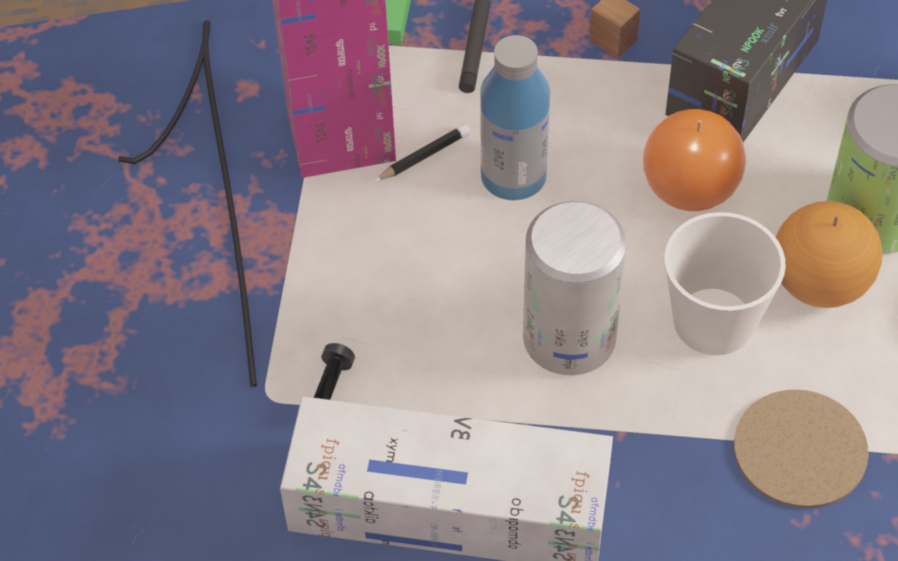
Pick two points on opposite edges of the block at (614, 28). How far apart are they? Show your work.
Real span ≈ 3.8 cm
Opposite edges: (590, 26), (638, 30)
Span in pixels = √((638 - 590)² + (30 - 26)²) = 48 px
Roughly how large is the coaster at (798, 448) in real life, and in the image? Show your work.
Real span ≈ 9.0 cm
Opposite edges: (734, 435), (867, 462)
Span in pixels = √((867 - 734)² + (462 - 435)²) = 136 px
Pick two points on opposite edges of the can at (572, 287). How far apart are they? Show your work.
Real span ≈ 6.4 cm
Opposite edges: (524, 286), (620, 289)
Span in pixels = √((620 - 524)² + (289 - 286)²) = 96 px
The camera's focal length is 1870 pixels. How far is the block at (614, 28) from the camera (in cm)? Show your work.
Depth = focal length · real span / span in pixels = 1870 · 3.8 / 48 = 148.0 cm
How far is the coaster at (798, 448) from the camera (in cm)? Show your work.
Depth = focal length · real span / span in pixels = 1870 · 9.0 / 136 = 123.8 cm
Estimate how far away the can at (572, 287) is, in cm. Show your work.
Depth = focal length · real span / span in pixels = 1870 · 6.4 / 96 = 124.7 cm
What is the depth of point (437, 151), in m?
1.42
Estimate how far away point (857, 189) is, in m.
1.31
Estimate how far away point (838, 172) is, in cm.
132.6
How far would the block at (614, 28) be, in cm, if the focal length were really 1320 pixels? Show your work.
Depth = focal length · real span / span in pixels = 1320 · 3.8 / 48 = 104.5 cm
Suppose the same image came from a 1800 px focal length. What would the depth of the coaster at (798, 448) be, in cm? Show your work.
Depth = focal length · real span / span in pixels = 1800 · 9.0 / 136 = 119.1 cm
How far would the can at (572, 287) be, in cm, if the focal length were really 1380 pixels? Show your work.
Depth = focal length · real span / span in pixels = 1380 · 6.4 / 96 = 92.0 cm
